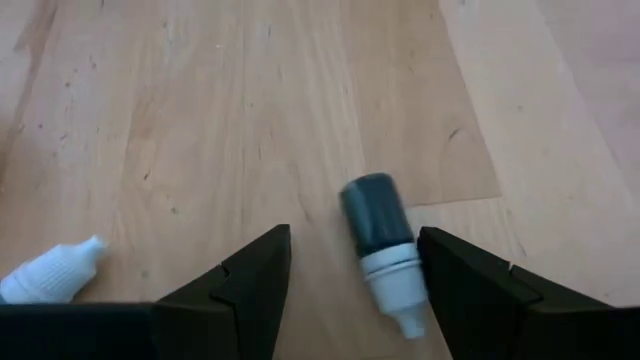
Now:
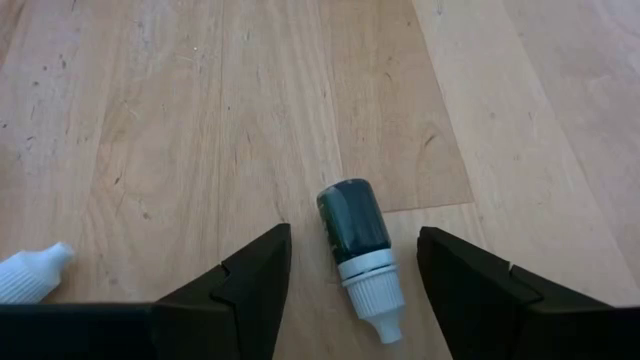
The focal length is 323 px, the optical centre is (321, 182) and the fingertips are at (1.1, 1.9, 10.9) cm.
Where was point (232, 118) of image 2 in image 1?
[255, 114]
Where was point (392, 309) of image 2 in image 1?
[413, 304]
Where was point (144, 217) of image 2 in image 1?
[172, 211]
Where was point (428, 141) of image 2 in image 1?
[452, 134]
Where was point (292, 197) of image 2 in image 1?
[315, 191]
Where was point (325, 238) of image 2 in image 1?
[347, 232]
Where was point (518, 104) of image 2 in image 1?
[546, 96]
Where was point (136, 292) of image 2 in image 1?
[166, 284]
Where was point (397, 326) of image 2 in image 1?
[419, 321]
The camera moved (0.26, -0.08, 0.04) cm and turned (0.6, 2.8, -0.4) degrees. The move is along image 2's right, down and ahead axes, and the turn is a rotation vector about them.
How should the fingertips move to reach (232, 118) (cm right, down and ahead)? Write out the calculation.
In image 1: (255, 114)
Lens distortion: small
Corrected for the turn = (255, 114) rotated by (-0.6, -2.8, 0.4) degrees = (239, 116)
Shift in x = 239 − 232 = 7 px, too small to triangulate
Depth by eye ≈ 12.9 cm
Right of the camera = (x − centre x) × depth / focal length = (232 − 321) × 12.9 / 323 = -3.6 cm
Down from the camera = (y − centre y) × depth / focal length = (118 − 182) × 12.9 / 323 = -2.6 cm
Offset = (right, down, depth) − fingertips = (-3.6, -2.6, 12.9) − (1.1, 1.9, 10.9) = (-4.7, -4.5, 2.0) cm
Between the fingers? no
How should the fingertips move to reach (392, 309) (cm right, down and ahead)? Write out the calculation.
In image 1: (413, 304)
Lens distortion: small
Corrected for the turn = (413, 304) rotated by (-0.6, -2.8, 0.4) degrees = (396, 307)
Shift in x = 396 − 392 = 4 px, too small to triangulate
Depth by eye ≈ 9.1 cm
Right of the camera = (x − centre x) × depth / focal length = (392 − 321) × 9.1 / 323 = 2.0 cm
Down from the camera = (y − centre y) × depth / focal length = (309 − 182) × 9.1 / 323 = 3.6 cm
Offset = (right, down, depth) − fingertips = (2.0, 3.6, 9.1) − (1.1, 1.9, 10.9) = (0.9, 1.7, -1.8) cm
Between the fingers? maybe
